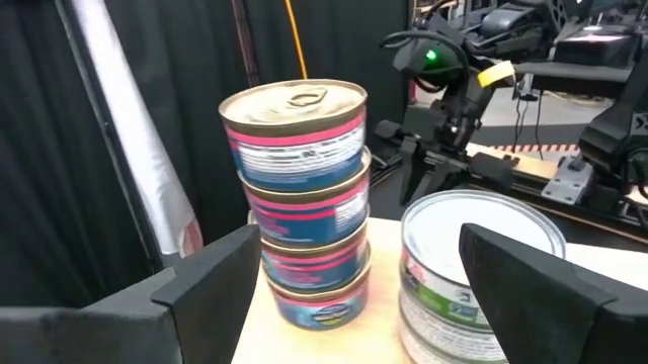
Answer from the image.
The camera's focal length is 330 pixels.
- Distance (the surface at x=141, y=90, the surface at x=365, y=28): 120 cm
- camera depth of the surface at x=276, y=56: 181 cm
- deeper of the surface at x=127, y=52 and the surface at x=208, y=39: the surface at x=208, y=39
